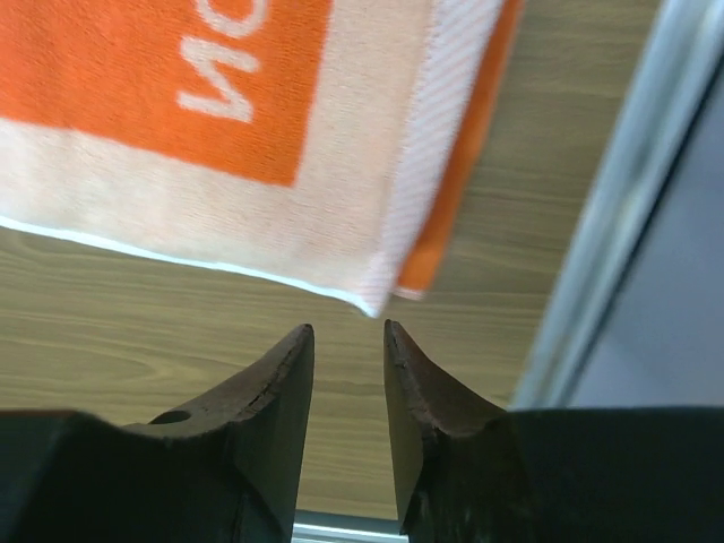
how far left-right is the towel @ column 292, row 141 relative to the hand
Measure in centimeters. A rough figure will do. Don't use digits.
Left: two centimetres
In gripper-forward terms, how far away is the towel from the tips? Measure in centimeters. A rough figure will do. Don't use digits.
Seven centimetres
